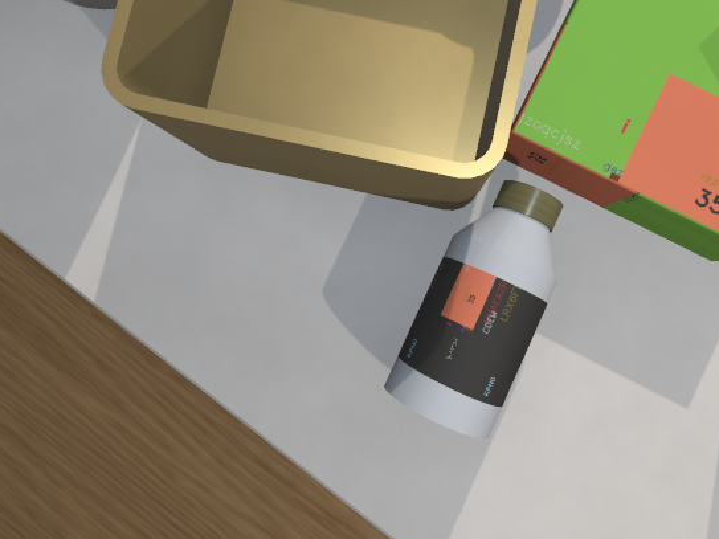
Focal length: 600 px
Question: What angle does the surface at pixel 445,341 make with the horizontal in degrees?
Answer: 25 deg.

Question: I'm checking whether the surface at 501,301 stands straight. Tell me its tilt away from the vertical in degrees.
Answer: 83 deg.

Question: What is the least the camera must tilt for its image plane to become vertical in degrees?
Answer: 84 deg.

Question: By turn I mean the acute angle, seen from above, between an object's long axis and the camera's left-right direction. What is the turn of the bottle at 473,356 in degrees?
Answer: 65 deg.

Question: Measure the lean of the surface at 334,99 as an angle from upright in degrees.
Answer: 90 deg.

